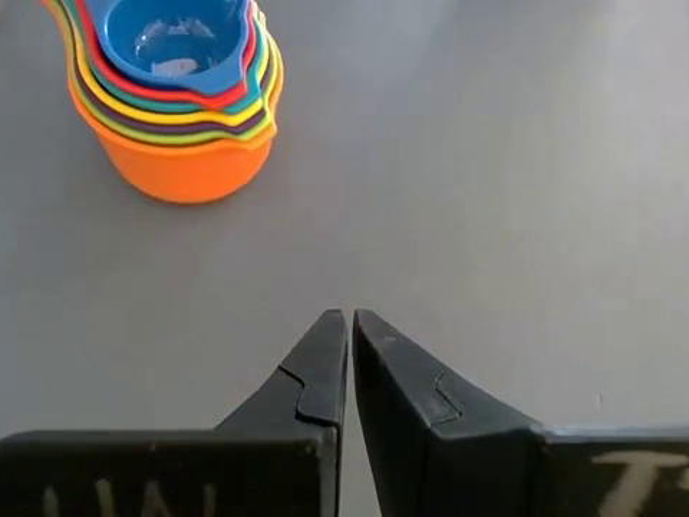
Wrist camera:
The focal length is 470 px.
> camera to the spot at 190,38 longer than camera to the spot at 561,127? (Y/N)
N.
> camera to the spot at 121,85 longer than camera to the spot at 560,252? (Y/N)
N.
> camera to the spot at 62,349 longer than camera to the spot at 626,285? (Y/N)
N.
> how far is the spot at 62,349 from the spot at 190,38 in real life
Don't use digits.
Fourteen centimetres.
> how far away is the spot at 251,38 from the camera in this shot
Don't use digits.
Seventeen centimetres.
